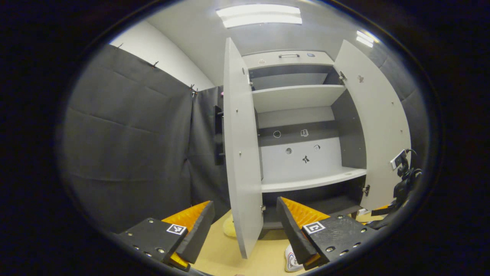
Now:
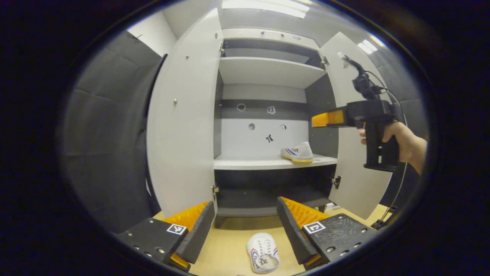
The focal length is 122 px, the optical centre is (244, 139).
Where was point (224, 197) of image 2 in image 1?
[268, 214]
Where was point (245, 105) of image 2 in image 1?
[280, 131]
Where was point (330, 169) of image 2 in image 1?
[361, 180]
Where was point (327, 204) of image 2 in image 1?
[360, 210]
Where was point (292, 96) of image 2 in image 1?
[320, 115]
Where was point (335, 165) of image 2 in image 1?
[365, 176]
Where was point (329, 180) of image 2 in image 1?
[360, 190]
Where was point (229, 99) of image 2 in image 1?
[265, 128]
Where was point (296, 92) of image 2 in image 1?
[324, 110]
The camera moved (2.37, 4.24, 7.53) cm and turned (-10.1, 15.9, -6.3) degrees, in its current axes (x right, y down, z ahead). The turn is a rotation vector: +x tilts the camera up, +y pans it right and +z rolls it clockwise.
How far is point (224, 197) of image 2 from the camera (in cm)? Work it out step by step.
Match in image 1: (268, 214)
Lens distortion: too large to triangulate
Estimated depth ≈ 46.0 cm
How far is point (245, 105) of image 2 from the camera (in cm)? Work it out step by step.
Match in image 1: (280, 131)
Lens distortion: too large to triangulate
Estimated depth ≈ 62.7 cm
